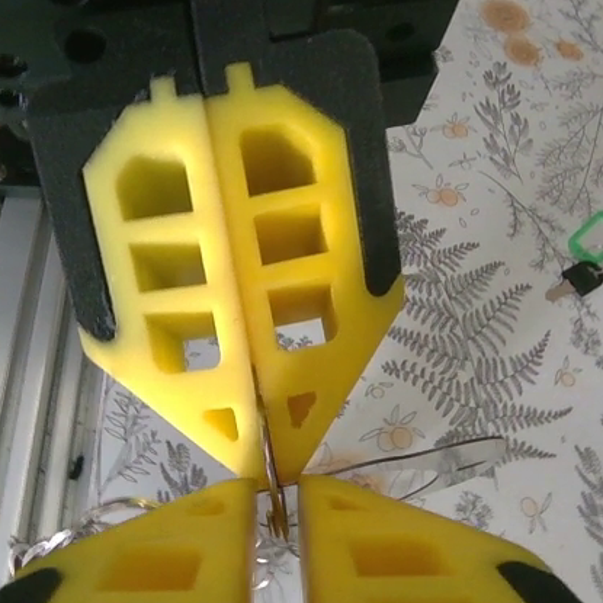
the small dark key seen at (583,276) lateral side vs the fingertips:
Right.
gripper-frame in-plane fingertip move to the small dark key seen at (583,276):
7.2 in to the right and 2.4 in down.
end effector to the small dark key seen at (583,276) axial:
8.9 in.
